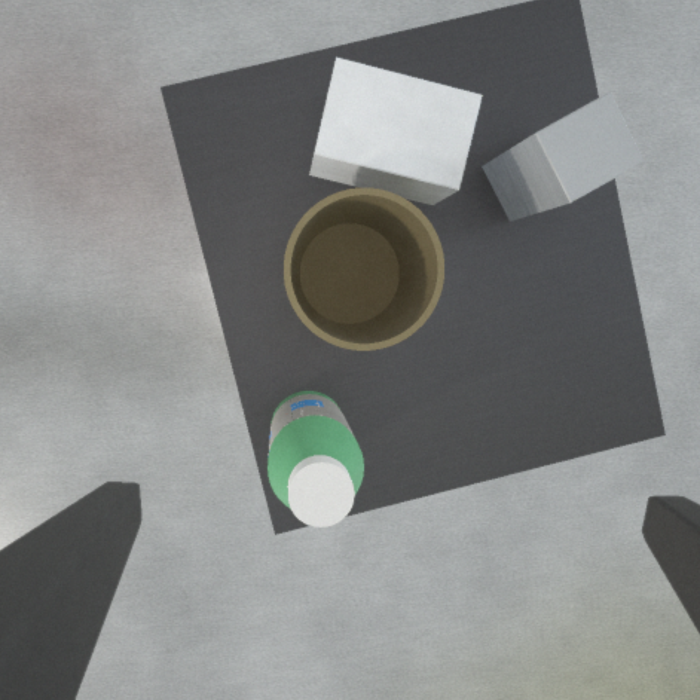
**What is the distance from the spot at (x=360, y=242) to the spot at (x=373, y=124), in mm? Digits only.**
88

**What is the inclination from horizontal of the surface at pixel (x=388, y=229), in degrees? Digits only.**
80

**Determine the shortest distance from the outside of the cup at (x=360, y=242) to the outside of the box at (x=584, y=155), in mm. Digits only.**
67

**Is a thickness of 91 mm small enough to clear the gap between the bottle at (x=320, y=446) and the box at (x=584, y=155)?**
yes

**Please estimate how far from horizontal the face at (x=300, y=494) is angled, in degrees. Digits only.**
0

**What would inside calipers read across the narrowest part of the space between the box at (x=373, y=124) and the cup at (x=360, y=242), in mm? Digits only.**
13

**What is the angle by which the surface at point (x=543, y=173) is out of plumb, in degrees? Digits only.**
0

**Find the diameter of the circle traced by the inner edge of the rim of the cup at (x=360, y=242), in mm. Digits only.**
81

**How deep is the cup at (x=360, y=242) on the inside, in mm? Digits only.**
77

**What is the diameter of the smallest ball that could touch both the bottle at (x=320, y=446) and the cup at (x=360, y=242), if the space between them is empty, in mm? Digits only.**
38

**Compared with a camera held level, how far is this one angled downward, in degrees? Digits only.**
82

